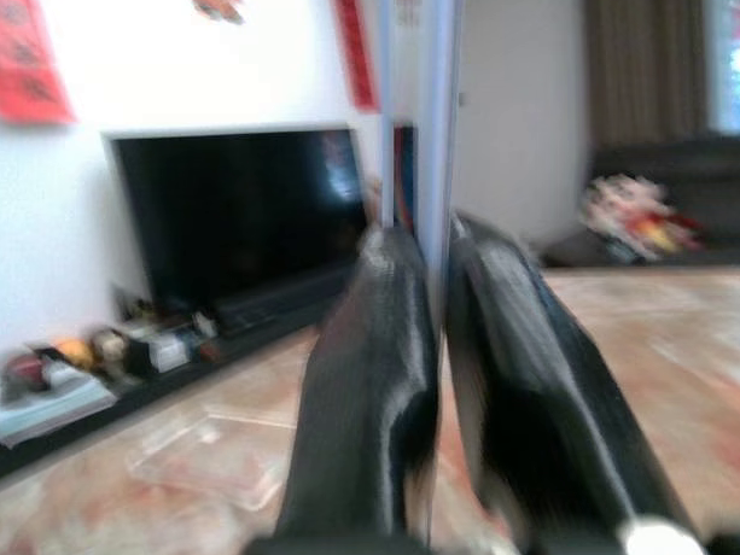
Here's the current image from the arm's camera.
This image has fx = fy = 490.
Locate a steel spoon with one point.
I don't see any steel spoon in this image.
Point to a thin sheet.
(430,106)
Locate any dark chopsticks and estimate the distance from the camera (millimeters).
No dark chopsticks in view, so I can't say.
